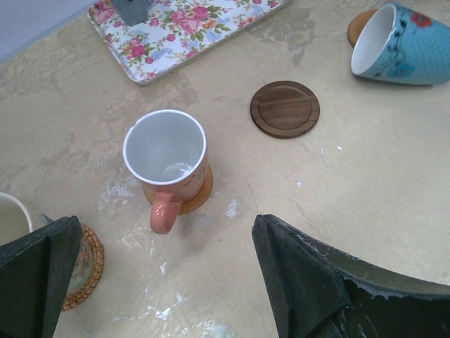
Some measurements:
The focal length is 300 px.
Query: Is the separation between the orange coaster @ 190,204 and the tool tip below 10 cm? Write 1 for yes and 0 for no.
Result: 0
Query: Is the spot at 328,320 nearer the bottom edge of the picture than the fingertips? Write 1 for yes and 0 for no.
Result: 1
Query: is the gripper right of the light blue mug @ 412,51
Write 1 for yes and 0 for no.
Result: 0
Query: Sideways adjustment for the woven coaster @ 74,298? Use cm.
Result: Left by 12 cm
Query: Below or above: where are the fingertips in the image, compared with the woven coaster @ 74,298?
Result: Above
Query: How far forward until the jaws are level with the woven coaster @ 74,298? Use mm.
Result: 46 mm
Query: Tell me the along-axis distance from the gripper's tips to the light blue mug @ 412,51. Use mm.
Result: 251 mm
